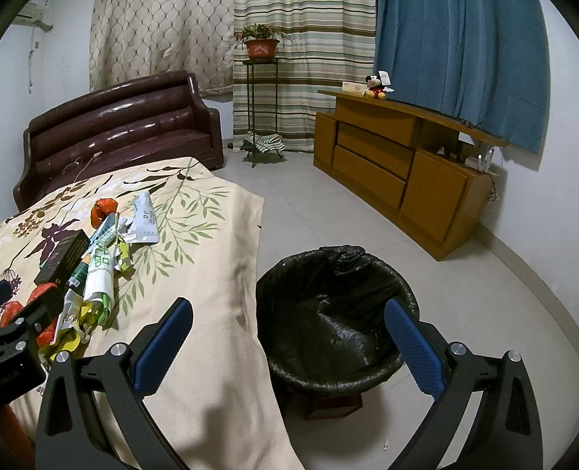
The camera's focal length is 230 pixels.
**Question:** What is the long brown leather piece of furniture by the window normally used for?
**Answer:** It is a sofa, used for sitting or lounging on.

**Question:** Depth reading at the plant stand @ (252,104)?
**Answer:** I'd estimate 74.6 inches.

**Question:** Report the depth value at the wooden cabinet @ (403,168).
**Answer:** I'd say 45.0 inches.

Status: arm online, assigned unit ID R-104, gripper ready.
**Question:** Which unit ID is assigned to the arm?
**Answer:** R-104

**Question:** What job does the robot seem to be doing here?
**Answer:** Clearing items off the table

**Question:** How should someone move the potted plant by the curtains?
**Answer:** Keep it upright, holding the pot

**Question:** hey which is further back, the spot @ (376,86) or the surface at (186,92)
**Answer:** The surface at (186,92), I'd say.

